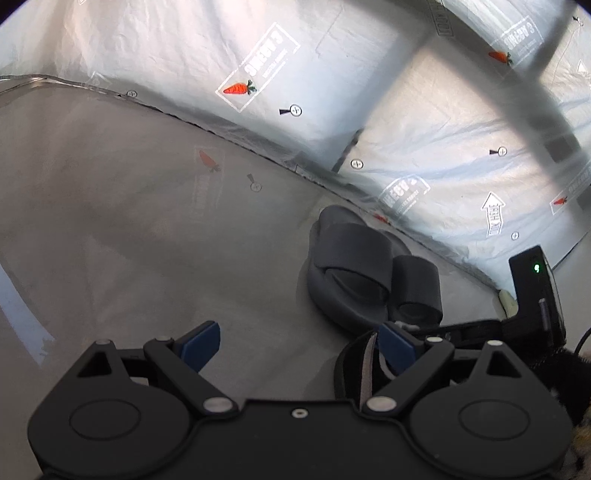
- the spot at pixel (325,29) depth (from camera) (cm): 44
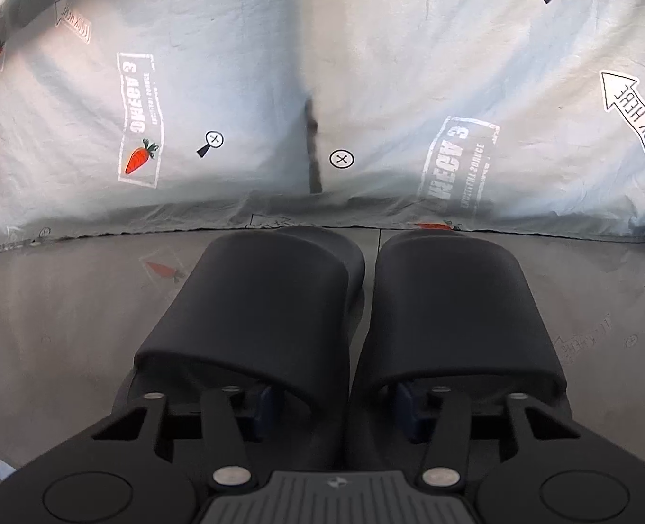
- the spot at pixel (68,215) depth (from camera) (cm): 53
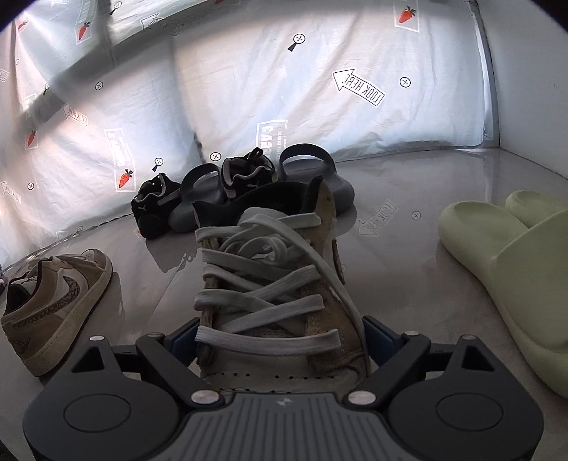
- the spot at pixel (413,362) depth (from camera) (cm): 7
